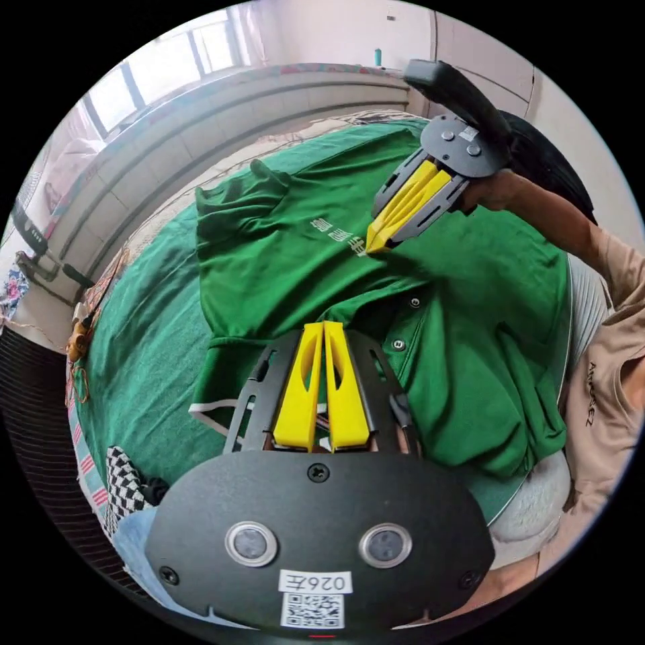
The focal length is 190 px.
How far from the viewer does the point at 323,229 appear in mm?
270

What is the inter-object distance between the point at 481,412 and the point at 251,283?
12.81 inches

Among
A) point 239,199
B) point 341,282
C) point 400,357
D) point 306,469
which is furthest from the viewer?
point 239,199

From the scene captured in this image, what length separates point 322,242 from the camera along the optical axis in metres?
0.26

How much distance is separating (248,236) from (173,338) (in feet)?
0.67

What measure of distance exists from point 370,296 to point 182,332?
0.27 meters

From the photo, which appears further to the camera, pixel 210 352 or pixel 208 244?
pixel 208 244

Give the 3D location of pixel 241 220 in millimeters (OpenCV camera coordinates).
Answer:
(-142, -182, 275)

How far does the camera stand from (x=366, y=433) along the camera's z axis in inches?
2.49

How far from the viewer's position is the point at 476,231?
0.865 feet

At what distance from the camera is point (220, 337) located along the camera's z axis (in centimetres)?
19.8

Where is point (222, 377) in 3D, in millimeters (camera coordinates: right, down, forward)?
(-116, 57, 191)

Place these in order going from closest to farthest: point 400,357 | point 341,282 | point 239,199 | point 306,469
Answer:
1. point 306,469
2. point 400,357
3. point 341,282
4. point 239,199

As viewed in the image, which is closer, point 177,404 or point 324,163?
point 177,404

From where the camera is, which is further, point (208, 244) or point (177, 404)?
point (208, 244)

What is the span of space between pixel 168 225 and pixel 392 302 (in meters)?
0.49

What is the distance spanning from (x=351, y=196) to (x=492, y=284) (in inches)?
11.32

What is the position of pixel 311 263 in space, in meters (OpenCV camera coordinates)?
(-0.018, -0.086, 0.246)

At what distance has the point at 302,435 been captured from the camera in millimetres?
62

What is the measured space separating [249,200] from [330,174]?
0.17m

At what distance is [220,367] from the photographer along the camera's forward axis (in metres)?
0.19

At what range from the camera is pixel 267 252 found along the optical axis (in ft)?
0.84

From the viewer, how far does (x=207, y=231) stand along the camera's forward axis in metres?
0.27
